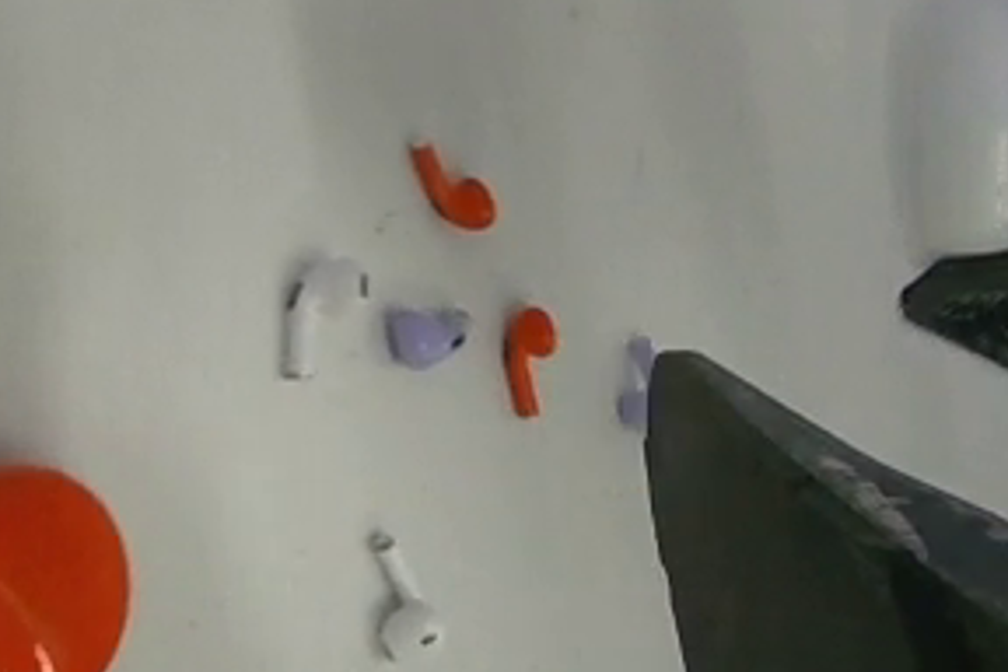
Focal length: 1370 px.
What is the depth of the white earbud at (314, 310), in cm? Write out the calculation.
Physical size ≈ 3.0 cm
Edges: (281, 360), (350, 259)
Size in pixels = √((350 - 281)² + (360 - 259)²) = 122 px
Distance = focal length × physical size / size in pixels = 1370 × 3.0 / 122 = 33.7 cm
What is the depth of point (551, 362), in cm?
41.7
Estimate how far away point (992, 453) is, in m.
0.684
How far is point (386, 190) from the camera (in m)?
0.372
